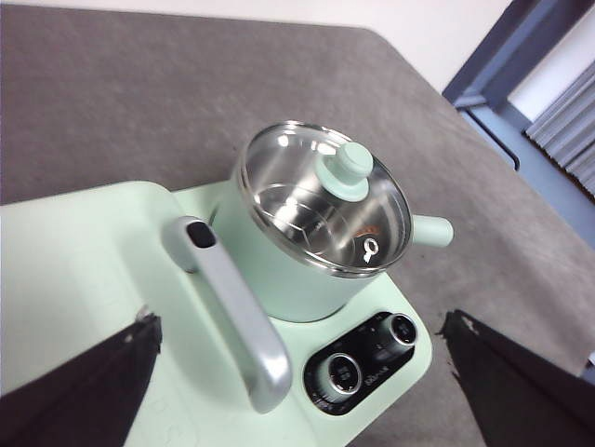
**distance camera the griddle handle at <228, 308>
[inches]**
10.6 inches

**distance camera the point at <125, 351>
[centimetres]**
10.2 centimetres

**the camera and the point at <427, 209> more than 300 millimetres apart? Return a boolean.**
true

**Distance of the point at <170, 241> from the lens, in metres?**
0.303 metres

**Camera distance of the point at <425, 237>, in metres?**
0.421 metres

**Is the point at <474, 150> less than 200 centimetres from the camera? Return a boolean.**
true

